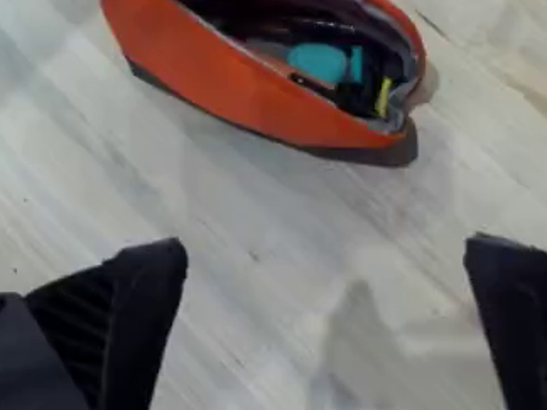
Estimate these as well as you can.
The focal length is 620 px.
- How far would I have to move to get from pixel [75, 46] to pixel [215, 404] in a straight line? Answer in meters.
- approx. 0.303 m
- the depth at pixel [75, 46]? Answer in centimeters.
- approx. 51.2 cm
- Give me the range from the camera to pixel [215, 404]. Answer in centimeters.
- approx. 45.0 cm
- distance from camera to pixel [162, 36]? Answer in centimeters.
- approx. 40.8 cm
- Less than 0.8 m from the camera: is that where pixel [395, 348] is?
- yes
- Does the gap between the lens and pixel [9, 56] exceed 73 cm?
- no
